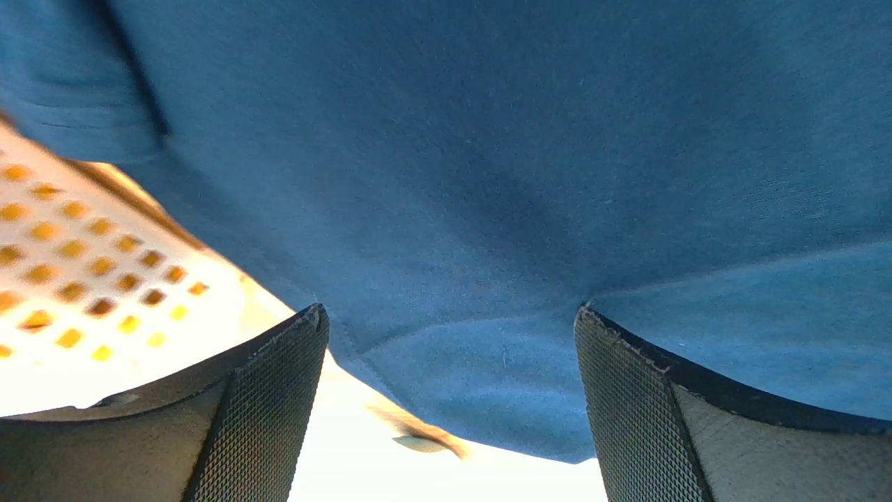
(1) Which direction, right or left, would a robot push the white perforated plastic basket at x=122, y=302 to get it to the navy cloth at x=463, y=164?
Solution: right
(2) Moving the gripper 30 millimeters ahead, are its fingertips carried past the white perforated plastic basket at x=122, y=302? Answer yes or no.
Solution: yes
(3) Toward the navy cloth at x=463, y=164, does the white perforated plastic basket at x=122, y=302 need to move up or down in the image?
Solution: up
(4) would the gripper's fingertips end up beyond the navy cloth at x=463, y=164 after going 30 millimeters forward? Answer yes or no.
Solution: yes
